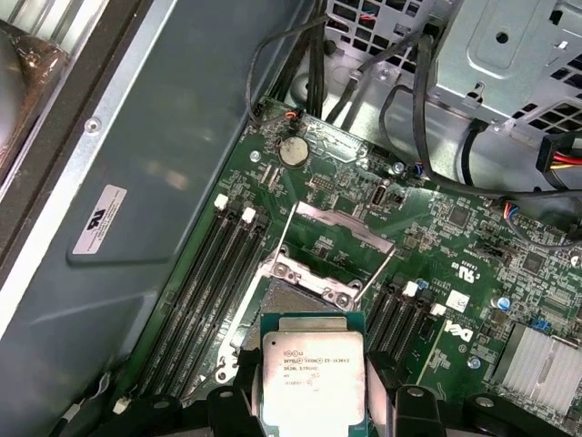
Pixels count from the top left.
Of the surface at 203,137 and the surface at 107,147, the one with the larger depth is the surface at 203,137.
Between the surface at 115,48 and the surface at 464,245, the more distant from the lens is the surface at 464,245.
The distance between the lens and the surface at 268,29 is 8.7 in.
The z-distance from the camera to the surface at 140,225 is 7.0 in.
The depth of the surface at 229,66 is 7.5 in.
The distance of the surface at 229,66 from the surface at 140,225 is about 3.8 in.
